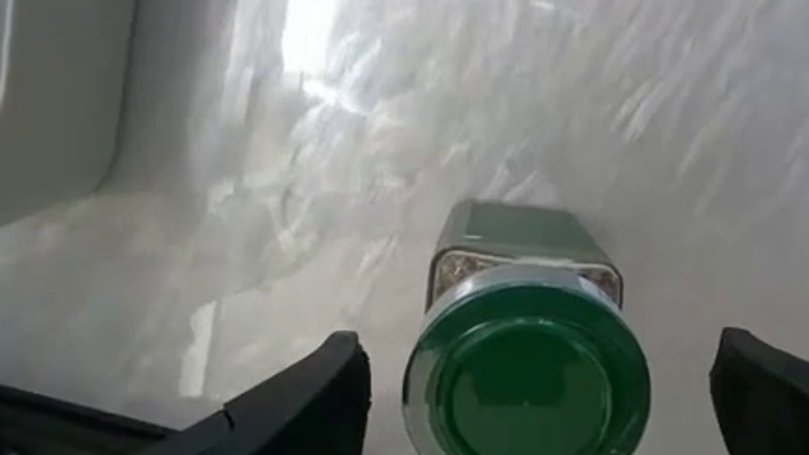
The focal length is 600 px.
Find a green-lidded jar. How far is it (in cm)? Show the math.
Position in the image: (526, 374)
Edges: (421, 332), (648, 389)
Apparent size = √((648 − 421)² + (389 − 332)²) = 234 px
True size ≈ 4.5 cm
Distance from the camera = focal length × true size / apparent size = 600 × 4.5 / 234 = 11.5 cm
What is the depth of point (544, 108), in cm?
20.0
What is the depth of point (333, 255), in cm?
21.2
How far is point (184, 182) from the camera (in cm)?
20.5
